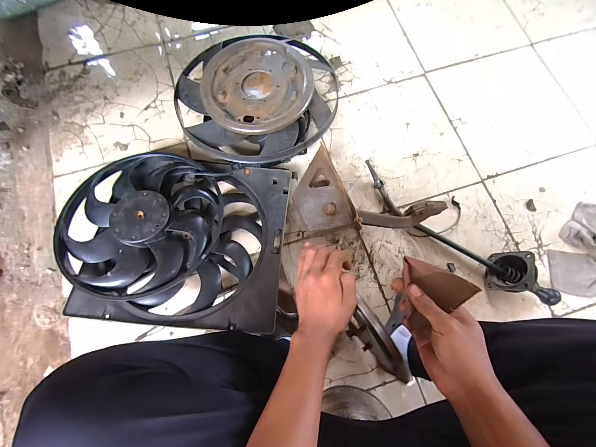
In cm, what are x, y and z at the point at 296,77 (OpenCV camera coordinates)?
(-0.4, -38.8, 67.7)

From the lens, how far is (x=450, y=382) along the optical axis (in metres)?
0.296

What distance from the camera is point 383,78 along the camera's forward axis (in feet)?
2.659

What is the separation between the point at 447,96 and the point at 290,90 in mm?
511

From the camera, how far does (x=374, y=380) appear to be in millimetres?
617

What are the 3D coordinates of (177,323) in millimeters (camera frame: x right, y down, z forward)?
(-259, 215, 546)

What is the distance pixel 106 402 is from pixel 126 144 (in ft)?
2.330

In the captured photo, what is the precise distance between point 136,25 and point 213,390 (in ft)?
3.448

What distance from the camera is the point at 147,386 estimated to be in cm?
27.4

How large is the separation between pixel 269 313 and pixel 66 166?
705 millimetres

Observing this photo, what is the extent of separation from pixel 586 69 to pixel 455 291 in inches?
40.80

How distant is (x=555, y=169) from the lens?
74.1 centimetres

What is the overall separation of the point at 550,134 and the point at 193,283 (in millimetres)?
1113

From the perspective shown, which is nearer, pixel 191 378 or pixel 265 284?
pixel 191 378

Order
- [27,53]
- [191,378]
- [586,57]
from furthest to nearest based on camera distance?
[586,57], [27,53], [191,378]

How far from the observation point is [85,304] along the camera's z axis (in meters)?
0.546

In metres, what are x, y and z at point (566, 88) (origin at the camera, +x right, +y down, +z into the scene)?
(0.845, -0.427, 0.803)

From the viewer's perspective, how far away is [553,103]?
2.582 ft

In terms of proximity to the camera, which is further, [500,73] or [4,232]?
[500,73]

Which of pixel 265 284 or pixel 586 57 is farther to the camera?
pixel 586 57

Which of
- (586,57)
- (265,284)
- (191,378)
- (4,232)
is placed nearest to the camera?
(191,378)

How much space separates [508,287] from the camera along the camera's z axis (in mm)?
618

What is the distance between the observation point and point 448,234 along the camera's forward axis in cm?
71.4
